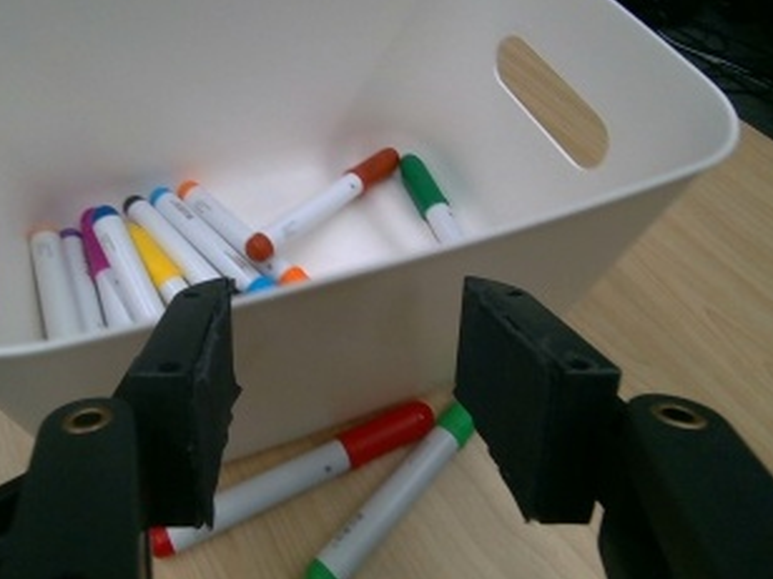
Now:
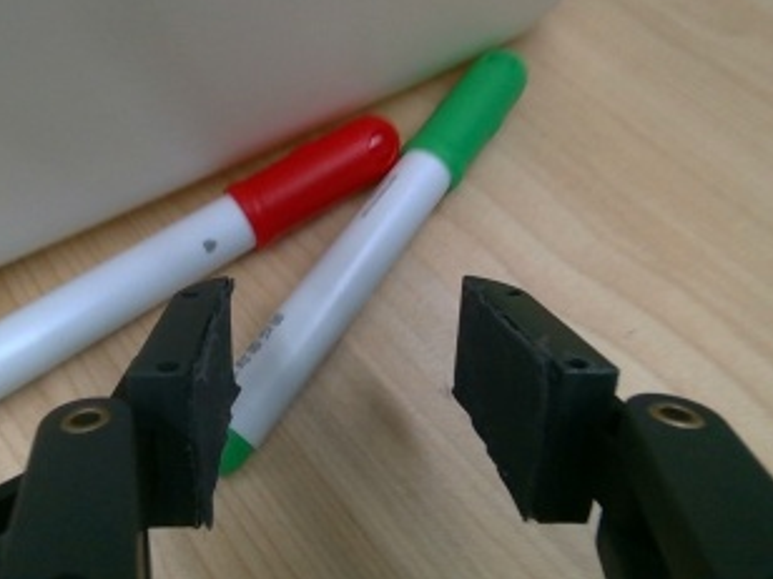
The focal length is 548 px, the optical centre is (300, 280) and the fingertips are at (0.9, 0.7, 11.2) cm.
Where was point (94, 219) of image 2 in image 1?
[266, 444]
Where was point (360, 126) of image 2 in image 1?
[411, 407]
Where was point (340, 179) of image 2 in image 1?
[400, 436]
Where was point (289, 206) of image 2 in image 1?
[372, 448]
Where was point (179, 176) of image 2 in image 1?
[312, 424]
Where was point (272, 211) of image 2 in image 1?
[362, 451]
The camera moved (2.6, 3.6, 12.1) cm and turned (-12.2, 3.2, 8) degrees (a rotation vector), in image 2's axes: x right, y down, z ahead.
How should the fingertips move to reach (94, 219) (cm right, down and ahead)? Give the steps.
Same point in image 1: (266, 444)
Lens distortion: small
Corrected for the turn = (266, 444) rotated by (12.2, -3.2, -8) degrees = (252, 329)
Shift in x = 252 - 94 = 158 px
Pixels from centre = 252 - 300 = -48 px
Depth = (focal length * move right - pixels from centre * move ahead) / shift = (548 * 2.6 - (-48) * 12.1) / 158 = (1424.8 - (-580.8)) / 158 = 2005.6 / 158 = 12.7 cm
Right of the camera = (x - centre x) * depth / focal length = (94 - 300) * 12.7 / 548 = -4.8 cm
Down from the camera = (y - centre y) * depth / focal length = (219 - 280) * 12.7 / 548 = -1.4 cm
From the fingertips = (right, down, depth) - fingertips = (-4.8, -1.4, 12.7) - (0.9, 0.7, 11.2) = (-5.7, -2.1, 1.5) cm
Between the fingers? no
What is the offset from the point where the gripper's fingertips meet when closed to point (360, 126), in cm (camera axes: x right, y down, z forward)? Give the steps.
Same point in image 1: (411, 407)
Lens distortion: small
Corrected for the turn = (411, 407) rotated by (12.2, -3.2, -8) degrees = (385, 274)
Shift in y = 274 - 126 = 148 px
Pixels from centre = 274 - 280 = -6 px
Depth = (focal length * move down - pixels from centre * move ahead) / shift = (548 * 3.6 - (-6) * 12.1) / 148 = (1972.8 - (-72.6)) / 148 = 2045.4 / 148 = 13.8 cm
Right of the camera = (x - centre x) * depth / focal length = (360 - 300) * 13.8 / 548 = 1.5 cm
Down from the camera = (y - centre y) * depth / focal length = (126 - 280) * 13.8 / 548 = -3.9 cm
From the fingertips = (right, down, depth) - fingertips = (1.5, -3.9, 13.8) - (0.9, 0.7, 11.2) = (0.6, -4.6, 2.6) cm
Between the fingers? no
